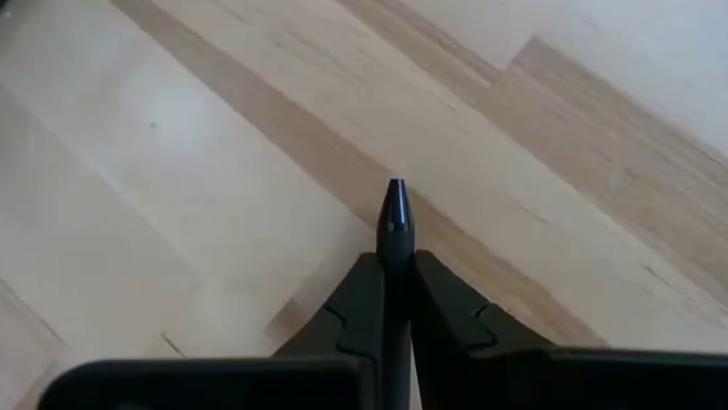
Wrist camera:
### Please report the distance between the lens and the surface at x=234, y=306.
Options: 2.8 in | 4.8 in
4.8 in

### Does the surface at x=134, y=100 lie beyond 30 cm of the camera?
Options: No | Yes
No

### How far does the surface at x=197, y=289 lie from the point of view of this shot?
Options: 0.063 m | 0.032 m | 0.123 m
0.123 m

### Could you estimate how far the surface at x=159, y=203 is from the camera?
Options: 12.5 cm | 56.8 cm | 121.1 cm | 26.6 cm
12.5 cm

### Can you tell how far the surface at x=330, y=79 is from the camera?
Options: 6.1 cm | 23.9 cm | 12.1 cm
12.1 cm

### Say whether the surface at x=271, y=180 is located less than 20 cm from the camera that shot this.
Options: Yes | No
Yes

